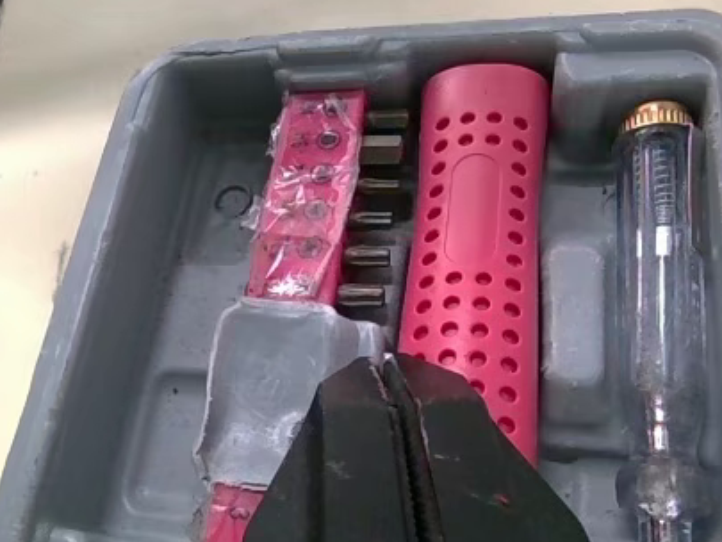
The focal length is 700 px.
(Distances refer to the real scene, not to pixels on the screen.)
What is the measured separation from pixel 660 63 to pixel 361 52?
2.04 inches

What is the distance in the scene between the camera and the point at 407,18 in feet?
0.52

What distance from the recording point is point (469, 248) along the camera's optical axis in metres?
0.11

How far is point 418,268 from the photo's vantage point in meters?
0.12

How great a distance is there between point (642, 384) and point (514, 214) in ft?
0.11

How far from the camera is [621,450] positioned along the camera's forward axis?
100 millimetres

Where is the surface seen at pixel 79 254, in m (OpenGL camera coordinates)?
(-0.053, 0.003, -0.128)

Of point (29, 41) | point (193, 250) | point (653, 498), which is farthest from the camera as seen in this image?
point (29, 41)

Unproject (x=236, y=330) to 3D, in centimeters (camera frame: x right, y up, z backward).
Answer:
(-2.1, -1.0, -11.3)

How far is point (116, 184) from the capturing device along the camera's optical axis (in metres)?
0.13

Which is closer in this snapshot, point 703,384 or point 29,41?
point 703,384

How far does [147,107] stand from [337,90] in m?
0.04

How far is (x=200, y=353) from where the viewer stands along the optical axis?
0.13 m

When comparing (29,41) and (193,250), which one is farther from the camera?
(29,41)

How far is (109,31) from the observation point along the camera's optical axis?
0.583 feet

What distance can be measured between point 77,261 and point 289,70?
0.05 metres

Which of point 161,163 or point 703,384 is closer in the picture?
point 703,384

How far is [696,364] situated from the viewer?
0.10m

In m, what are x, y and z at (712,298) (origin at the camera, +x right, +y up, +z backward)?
(0.051, -0.004, -0.103)

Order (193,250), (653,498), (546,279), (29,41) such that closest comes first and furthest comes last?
(653,498), (546,279), (193,250), (29,41)

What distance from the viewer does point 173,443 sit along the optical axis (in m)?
0.12

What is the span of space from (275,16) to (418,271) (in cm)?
8.3

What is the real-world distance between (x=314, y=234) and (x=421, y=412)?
0.165 feet
